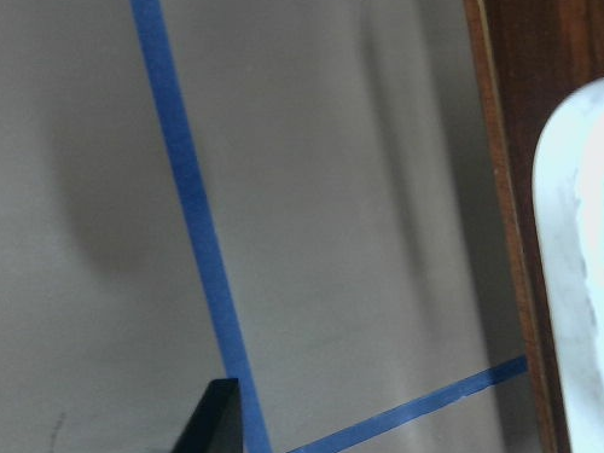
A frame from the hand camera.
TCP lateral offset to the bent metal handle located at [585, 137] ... 35 millimeters right
